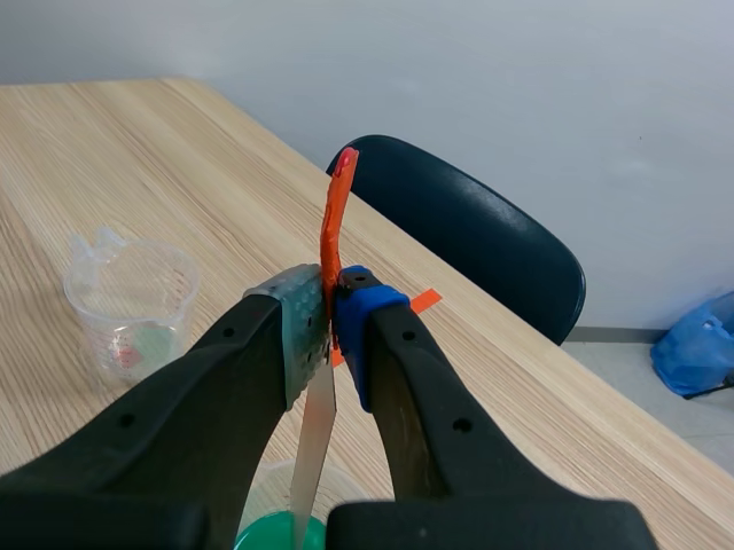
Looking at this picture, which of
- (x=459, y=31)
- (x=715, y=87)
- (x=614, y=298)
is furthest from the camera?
(x=614, y=298)

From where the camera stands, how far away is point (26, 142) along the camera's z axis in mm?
575

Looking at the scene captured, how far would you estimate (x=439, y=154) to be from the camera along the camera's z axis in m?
1.04

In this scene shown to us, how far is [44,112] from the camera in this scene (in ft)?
2.09

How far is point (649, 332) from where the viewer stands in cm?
169.4

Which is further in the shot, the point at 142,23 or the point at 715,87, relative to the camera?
the point at 715,87

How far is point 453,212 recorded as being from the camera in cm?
64.9

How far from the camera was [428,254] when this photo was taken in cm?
61.4

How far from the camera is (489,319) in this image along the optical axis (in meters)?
0.55

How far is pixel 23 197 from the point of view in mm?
499

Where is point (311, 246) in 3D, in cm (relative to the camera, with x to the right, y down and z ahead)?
(-7.8, -3.2, 56.3)

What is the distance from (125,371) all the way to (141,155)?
37.4 centimetres

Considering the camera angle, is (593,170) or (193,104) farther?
(593,170)

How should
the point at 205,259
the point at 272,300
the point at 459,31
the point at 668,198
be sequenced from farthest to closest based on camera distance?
the point at 668,198 → the point at 459,31 → the point at 205,259 → the point at 272,300

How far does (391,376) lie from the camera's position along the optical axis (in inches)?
3.36

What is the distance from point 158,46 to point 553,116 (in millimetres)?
829

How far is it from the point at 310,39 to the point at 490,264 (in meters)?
0.55

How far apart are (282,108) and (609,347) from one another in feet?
4.95

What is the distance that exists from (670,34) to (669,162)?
34.4 centimetres

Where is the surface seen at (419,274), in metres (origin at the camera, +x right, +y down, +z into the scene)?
(0.058, 0.002, 0.578)

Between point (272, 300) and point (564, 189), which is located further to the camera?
point (564, 189)

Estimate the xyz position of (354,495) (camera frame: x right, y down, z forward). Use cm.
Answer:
(-1.5, 17.4, 34.7)

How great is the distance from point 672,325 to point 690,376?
20.5cm
